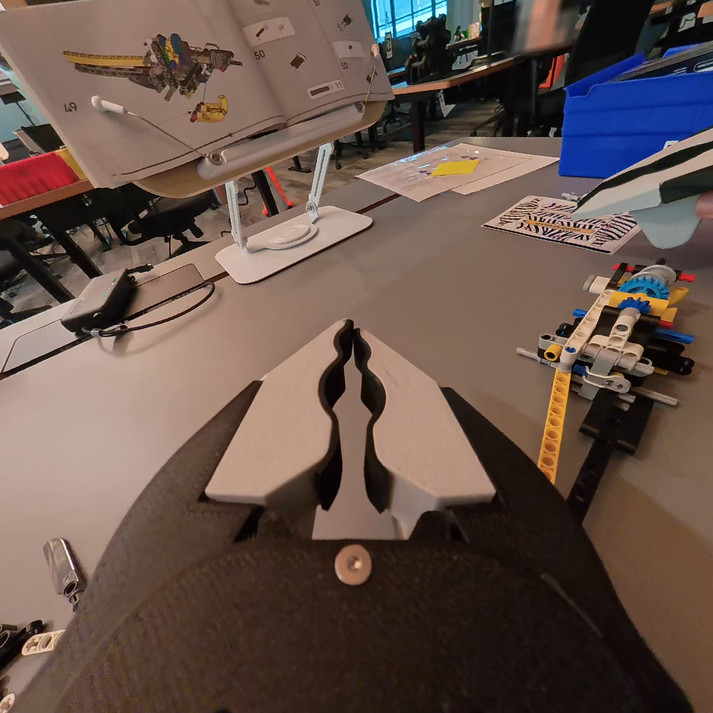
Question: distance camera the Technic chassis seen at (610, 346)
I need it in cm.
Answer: Its depth is about 16.7 cm.

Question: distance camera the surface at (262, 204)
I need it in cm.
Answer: Its depth is about 329.6 cm.

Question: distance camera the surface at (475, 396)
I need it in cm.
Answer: Its depth is about 20.9 cm.

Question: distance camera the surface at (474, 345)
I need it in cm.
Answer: Its depth is about 24.3 cm.

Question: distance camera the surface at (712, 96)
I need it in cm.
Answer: Its depth is about 30.0 cm.

